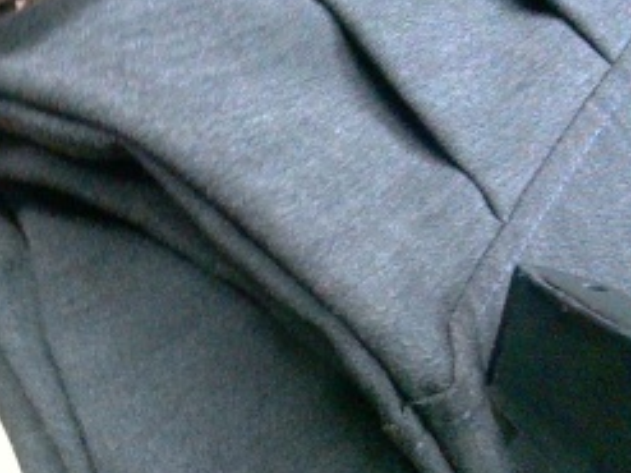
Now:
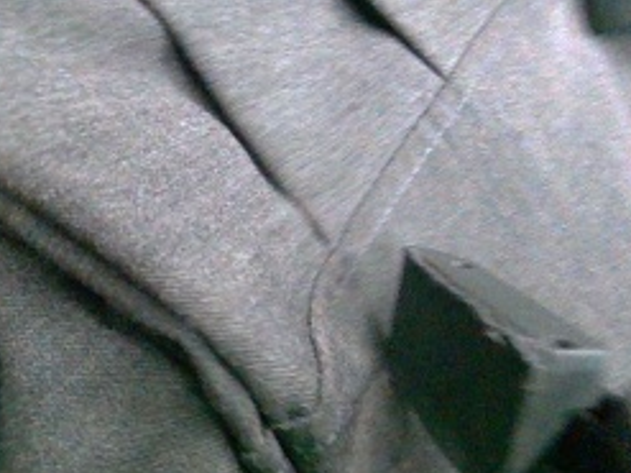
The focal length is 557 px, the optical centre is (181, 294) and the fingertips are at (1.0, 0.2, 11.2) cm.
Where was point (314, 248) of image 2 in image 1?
[483, 224]
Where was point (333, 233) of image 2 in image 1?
[505, 208]
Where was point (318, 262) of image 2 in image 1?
[486, 239]
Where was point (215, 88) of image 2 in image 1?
[387, 69]
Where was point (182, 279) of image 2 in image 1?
[335, 275]
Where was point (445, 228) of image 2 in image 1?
[620, 206]
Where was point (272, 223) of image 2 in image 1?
[423, 215]
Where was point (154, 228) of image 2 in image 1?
[314, 230]
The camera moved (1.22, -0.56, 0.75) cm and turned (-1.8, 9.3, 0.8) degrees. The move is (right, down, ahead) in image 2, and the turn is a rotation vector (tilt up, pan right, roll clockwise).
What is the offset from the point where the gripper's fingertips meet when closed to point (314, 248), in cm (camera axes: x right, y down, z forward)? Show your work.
In image 1: (483, 224)
Lens distortion: small
Without the rotation = (483, 224) rotated by (1.8, -9.3, -0.8) degrees = (375, 208)
Disparity in x = 375 − 314 = 61 px
Pixels from centre = 375 − 181 = 194 px
Depth = (focal length × move right − pixels from centre × move ahead) ÷ disparity = (557 × 1.22 − 194 × 0.75) ÷ 61 = (679.54 − 145.5) ÷ 61 = 534.04 ÷ 61 = 8.8 cm
Right of the camera = (x − centre x) × depth ÷ focal length = (314 − 181) × 8.8 ÷ 557 = 2.1 cm
Down from the camera = (y − centre y) × depth ÷ focal length = (248 − 294) × 8.8 ÷ 557 = -0.7 cm
Offset = (right, down, depth) − fingertips = (2.1, -0.7, 8.8) − (1.0, 0.2, 11.2) = (1.1, -0.9, -2.4) cm
Would closing now pinch that exact spot? maybe
